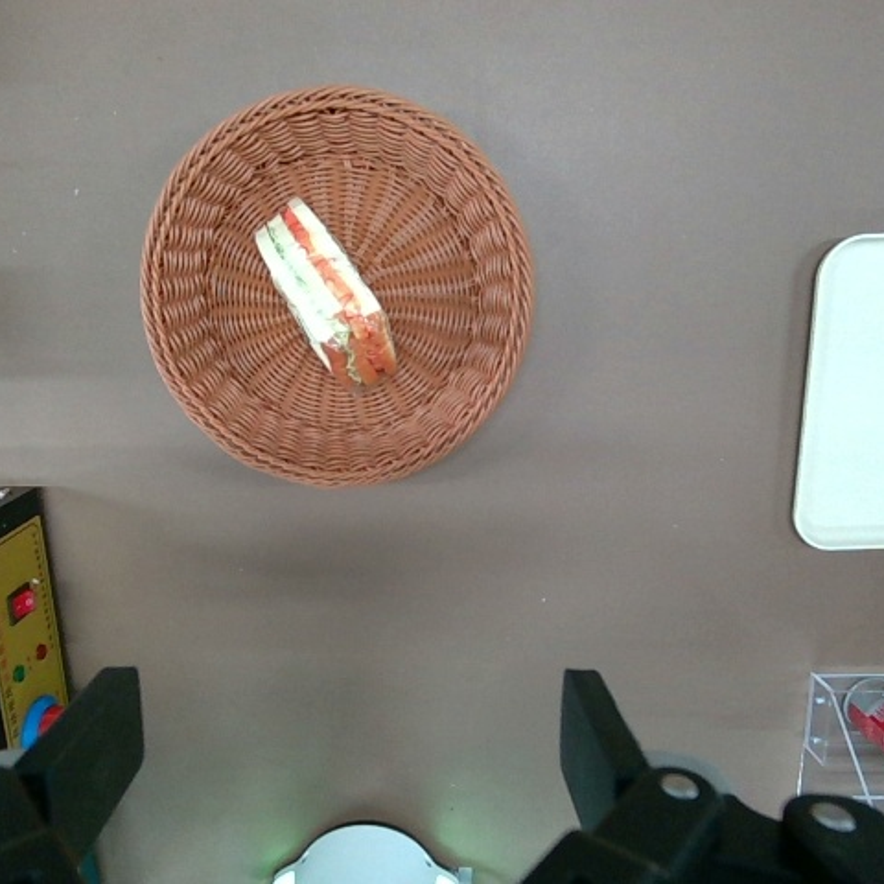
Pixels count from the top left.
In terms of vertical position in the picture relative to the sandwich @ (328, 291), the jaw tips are further down.
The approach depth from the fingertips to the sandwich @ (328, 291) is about 34.1cm.
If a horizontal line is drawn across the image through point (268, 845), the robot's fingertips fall above it.
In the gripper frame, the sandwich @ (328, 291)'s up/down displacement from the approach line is 10.5cm up.
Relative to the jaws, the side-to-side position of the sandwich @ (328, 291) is 4.1cm to the left.
